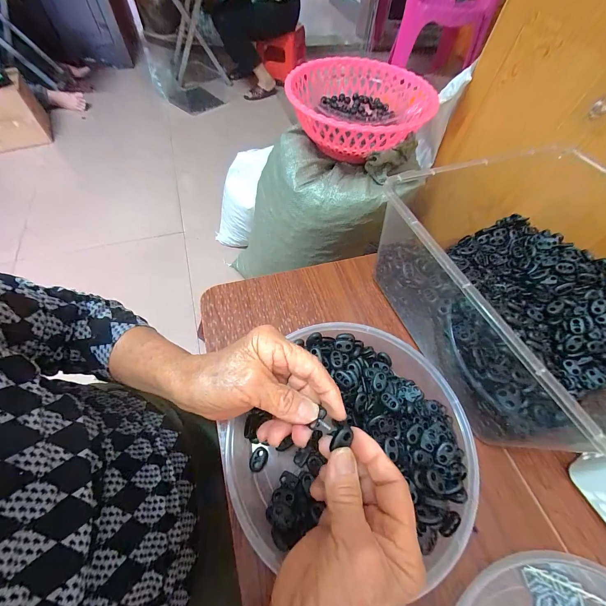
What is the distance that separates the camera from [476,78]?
1.671 feet

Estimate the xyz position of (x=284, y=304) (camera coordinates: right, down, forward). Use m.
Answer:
(-0.026, 0.001, 0.379)

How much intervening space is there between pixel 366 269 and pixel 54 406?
371 millimetres

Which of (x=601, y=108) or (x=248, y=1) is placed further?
(x=248, y=1)

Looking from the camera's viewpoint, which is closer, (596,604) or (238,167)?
(596,604)

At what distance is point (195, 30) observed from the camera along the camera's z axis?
1814 mm

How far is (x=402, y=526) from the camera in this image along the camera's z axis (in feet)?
0.55

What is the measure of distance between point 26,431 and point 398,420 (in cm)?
29.3

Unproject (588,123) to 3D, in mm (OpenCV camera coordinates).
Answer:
(402, -252, 385)

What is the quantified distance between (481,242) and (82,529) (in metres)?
0.55

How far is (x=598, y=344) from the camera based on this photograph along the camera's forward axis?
0.33 m

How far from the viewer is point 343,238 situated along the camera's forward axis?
62.5 centimetres

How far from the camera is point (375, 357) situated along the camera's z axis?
1.051ft

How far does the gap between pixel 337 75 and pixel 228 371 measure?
0.72 metres

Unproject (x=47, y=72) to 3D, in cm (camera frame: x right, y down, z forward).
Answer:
(-144.2, -130.2, 155.0)

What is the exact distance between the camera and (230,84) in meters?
1.74

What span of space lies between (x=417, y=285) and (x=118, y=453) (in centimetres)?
34.6

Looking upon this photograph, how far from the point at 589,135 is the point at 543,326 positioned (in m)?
0.29

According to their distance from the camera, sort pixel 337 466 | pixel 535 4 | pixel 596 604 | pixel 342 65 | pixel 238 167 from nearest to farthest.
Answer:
pixel 337 466 → pixel 596 604 → pixel 535 4 → pixel 342 65 → pixel 238 167

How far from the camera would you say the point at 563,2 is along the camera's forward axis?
15.17 inches

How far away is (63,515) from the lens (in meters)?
0.18

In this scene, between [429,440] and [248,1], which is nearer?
[429,440]

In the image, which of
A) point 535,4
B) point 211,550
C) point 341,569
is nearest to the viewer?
point 341,569
